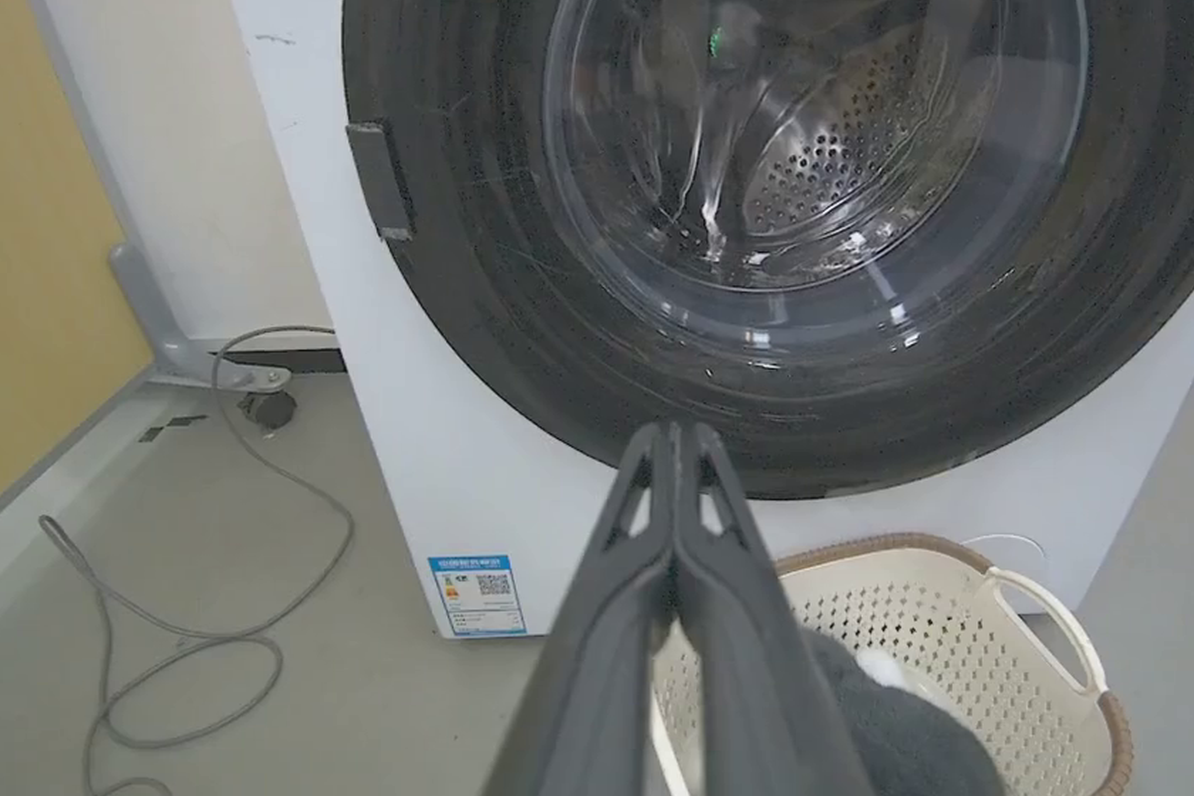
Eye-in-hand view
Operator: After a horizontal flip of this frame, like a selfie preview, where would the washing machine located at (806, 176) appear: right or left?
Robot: left
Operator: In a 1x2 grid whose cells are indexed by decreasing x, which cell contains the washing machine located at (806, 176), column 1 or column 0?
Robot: column 0
